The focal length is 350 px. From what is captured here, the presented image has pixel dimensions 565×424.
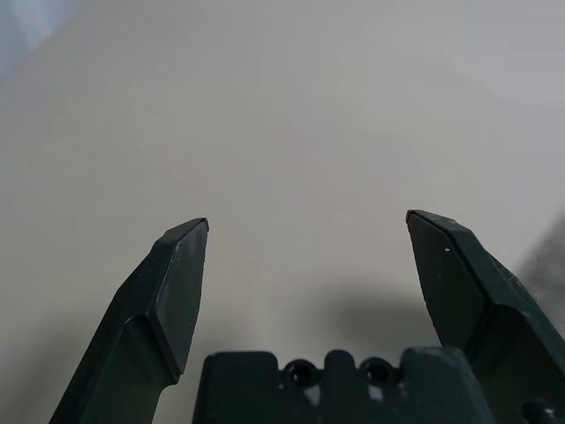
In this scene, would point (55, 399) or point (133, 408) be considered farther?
point (55, 399)

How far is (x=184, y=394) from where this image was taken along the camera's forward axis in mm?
164

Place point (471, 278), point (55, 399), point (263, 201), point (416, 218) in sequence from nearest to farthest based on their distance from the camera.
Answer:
point (471, 278), point (416, 218), point (55, 399), point (263, 201)

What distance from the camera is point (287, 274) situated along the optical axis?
196 millimetres

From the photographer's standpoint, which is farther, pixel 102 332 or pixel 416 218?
pixel 416 218

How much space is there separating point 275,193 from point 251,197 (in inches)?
0.65

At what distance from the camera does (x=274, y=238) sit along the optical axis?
0.21 metres

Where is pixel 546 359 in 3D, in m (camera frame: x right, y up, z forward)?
(0.050, -0.028, 0.065)

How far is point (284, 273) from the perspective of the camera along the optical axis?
0.20 meters

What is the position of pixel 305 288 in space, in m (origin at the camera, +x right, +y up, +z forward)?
(0.012, -0.041, 0.190)

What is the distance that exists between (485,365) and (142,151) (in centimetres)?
26.0

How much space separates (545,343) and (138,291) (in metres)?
0.09

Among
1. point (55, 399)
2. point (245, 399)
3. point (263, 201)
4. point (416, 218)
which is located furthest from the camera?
point (263, 201)

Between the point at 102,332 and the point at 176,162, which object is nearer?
the point at 102,332

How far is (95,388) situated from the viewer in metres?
0.06

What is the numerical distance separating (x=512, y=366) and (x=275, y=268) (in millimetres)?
135

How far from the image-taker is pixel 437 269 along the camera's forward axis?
0.10 metres

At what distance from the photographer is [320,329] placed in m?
0.18

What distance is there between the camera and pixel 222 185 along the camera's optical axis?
9.46 inches

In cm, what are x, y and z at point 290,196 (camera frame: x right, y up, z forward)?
(0.4, 1.1, 22.8)

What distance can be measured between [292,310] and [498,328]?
0.385 feet

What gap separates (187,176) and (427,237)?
18.5cm

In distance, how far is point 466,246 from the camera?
0.09 metres
